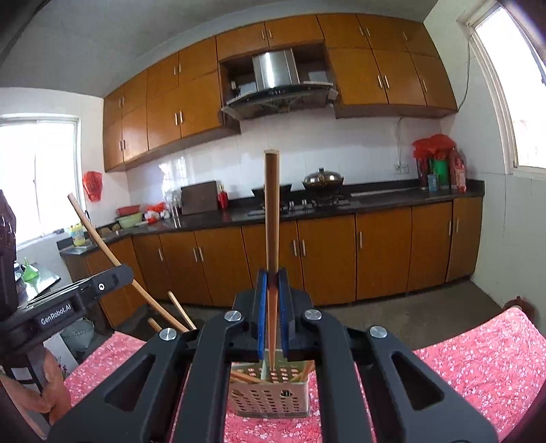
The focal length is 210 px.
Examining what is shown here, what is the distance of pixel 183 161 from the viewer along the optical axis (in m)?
2.042

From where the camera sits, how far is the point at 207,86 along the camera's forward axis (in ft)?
4.735

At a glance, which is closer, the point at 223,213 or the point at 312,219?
the point at 312,219

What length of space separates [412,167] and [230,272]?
1865 mm

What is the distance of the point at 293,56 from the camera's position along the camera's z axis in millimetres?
1342

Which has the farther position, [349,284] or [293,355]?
[349,284]

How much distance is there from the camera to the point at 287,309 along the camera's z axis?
8.0cm

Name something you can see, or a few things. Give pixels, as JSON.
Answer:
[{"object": "table", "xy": [478, 358]}]

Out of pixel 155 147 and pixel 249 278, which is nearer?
pixel 249 278

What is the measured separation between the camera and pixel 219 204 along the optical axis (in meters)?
1.988

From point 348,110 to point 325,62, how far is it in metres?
0.562

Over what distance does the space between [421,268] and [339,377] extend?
5.443ft

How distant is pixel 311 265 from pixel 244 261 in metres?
0.471

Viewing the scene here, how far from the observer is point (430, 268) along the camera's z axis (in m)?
1.243

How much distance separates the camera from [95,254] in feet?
4.078

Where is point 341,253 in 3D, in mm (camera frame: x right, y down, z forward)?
(457, 214, 1351)

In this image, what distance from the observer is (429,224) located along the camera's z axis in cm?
117.8

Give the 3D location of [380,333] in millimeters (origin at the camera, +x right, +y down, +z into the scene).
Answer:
(40, 41, 62)
